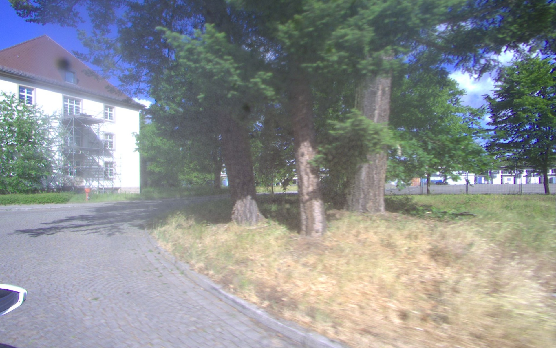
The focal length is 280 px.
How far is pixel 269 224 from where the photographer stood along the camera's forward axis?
7.02m

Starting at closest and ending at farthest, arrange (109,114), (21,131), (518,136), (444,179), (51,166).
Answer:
(444,179)
(518,136)
(21,131)
(51,166)
(109,114)

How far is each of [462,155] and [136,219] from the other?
41.6 ft

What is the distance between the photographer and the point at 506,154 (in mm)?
19051

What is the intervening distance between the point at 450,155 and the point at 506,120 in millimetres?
17303

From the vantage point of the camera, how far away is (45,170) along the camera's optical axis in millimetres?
25292

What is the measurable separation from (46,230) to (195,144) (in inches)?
238

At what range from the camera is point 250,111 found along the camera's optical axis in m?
5.87

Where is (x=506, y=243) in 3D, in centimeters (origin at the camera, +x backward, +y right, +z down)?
(-547, 439, 119)

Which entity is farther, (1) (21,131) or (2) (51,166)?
(2) (51,166)

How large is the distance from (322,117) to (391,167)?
16.2ft

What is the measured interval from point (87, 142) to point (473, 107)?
39.4 m

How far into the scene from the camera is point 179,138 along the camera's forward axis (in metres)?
8.02

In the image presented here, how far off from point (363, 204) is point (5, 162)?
2890cm

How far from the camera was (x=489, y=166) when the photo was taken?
304 inches

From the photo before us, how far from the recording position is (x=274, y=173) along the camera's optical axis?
76.1ft

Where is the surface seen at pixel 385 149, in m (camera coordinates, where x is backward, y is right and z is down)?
(-5.26, 1.98, -0.54)

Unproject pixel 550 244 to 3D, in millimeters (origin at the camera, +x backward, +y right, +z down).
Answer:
(-4987, 4766, 1101)

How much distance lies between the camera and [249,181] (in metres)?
6.88

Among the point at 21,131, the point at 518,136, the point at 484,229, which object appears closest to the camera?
the point at 484,229

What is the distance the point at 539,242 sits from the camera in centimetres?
475

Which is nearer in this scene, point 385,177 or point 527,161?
point 385,177

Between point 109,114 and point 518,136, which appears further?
point 109,114
